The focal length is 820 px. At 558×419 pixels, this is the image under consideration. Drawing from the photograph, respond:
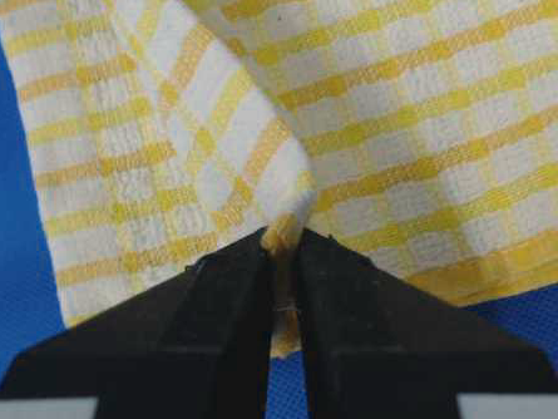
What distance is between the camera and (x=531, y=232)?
0.191 m

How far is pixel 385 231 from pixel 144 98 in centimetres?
7.2

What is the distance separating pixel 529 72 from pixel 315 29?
55mm

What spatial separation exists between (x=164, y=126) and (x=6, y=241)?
61 mm

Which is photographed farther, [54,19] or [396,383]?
[54,19]

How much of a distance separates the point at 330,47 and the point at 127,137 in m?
0.057

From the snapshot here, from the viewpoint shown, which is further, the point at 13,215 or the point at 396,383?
the point at 13,215

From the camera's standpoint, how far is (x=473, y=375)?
8.2 centimetres

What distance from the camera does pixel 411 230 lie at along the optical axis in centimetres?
19.4

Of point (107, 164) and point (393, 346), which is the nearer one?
point (393, 346)

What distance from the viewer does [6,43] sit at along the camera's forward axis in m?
0.226

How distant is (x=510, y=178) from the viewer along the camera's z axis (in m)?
0.194

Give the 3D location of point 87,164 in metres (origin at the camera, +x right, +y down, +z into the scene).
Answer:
(-0.049, -0.011, 0.211)

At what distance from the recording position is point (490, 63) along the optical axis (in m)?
0.199

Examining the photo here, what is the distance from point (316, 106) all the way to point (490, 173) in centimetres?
4.6

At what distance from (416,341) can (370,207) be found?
108mm

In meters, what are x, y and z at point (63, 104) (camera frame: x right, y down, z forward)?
(-0.057, -0.028, 0.217)

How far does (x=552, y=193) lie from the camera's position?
0.192m

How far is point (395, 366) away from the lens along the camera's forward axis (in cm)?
8.4

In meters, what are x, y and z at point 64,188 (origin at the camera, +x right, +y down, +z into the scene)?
(-0.055, -0.005, 0.209)

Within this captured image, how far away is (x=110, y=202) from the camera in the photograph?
0.676ft
